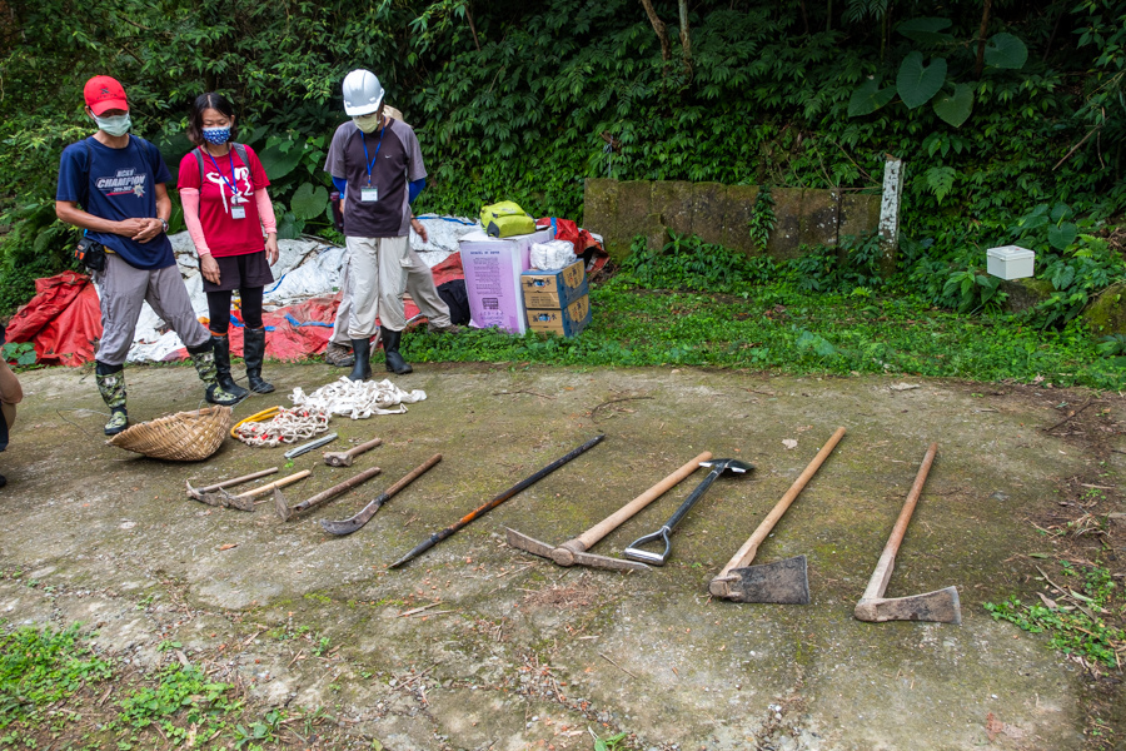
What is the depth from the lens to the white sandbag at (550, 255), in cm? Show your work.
Edges: (530, 261), (575, 254)
Actual size across the line of sight ≈ 35.9 cm
Size in the image = sqrt((575 - 530)^2 + (261 - 254)^2) = 46 px
Focal length ≈ 740 px
Depth = focal length * actual size / size in the image = 740 * 35.9 / 46 = 577.5 cm
